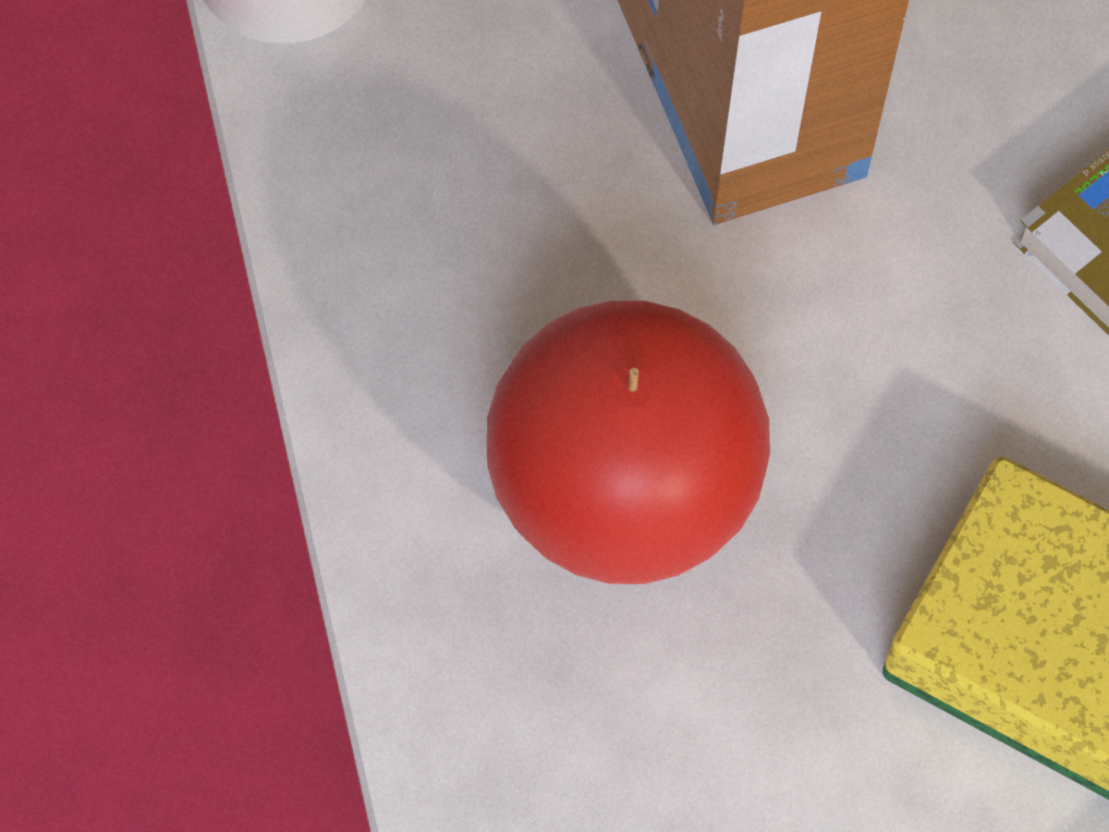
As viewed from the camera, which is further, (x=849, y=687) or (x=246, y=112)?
(x=246, y=112)

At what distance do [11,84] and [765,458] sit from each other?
2.966 ft

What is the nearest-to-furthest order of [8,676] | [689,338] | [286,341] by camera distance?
[689,338], [286,341], [8,676]

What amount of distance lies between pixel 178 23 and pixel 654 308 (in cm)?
87.5

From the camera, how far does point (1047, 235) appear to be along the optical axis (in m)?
0.865

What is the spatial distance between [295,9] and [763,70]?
0.173 m

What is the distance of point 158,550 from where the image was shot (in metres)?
1.480

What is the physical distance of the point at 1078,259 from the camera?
2.828 ft

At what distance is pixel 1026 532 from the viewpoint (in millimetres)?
810

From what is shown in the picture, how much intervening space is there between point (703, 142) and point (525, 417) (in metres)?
0.127

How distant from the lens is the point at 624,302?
80.1cm

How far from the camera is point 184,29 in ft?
5.291

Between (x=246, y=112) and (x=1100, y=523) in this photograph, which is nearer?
(x=1100, y=523)

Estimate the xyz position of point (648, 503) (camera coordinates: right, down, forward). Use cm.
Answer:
(2.6, 2.4, 77.3)

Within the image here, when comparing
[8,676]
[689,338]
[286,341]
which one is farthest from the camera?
[8,676]

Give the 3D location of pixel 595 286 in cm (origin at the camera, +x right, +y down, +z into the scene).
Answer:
(1.3, -4.1, 87.4)

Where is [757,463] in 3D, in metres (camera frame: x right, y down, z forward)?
(0.058, 0.014, 0.791)

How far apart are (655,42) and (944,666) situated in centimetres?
22.5

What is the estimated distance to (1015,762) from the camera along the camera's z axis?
81.2cm

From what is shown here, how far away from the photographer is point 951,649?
79.5cm

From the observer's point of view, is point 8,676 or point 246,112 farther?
point 8,676

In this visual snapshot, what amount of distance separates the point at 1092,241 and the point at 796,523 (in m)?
0.131

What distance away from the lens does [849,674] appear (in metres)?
0.822
